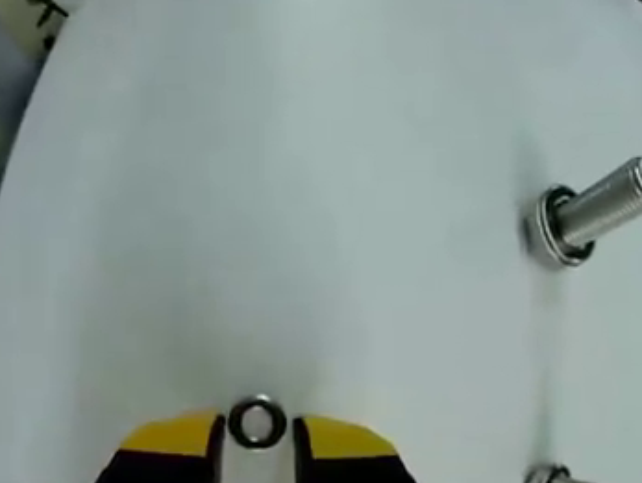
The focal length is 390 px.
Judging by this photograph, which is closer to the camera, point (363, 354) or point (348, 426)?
point (348, 426)

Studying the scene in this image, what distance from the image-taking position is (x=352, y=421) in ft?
0.408

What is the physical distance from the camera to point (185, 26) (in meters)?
0.166

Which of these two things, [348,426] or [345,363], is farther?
[345,363]

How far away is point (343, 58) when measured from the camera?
0.568 feet

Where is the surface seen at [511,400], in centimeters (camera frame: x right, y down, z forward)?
(8.0, 6.2, 13.7)

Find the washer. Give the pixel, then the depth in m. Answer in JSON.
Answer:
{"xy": [256, 424], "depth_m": 0.118}

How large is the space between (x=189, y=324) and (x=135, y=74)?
115mm

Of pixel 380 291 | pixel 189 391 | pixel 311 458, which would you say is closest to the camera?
pixel 311 458

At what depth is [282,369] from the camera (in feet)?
0.413

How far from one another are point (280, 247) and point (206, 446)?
75 mm

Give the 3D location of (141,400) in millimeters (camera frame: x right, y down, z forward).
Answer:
(-58, 54, 113)

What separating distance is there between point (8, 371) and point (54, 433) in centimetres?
3.0

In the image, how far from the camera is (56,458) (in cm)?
10.0

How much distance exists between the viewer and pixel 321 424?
4.03 inches

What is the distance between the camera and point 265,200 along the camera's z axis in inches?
5.63

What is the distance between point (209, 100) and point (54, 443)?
0.491ft

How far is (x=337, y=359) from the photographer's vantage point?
0.130 metres
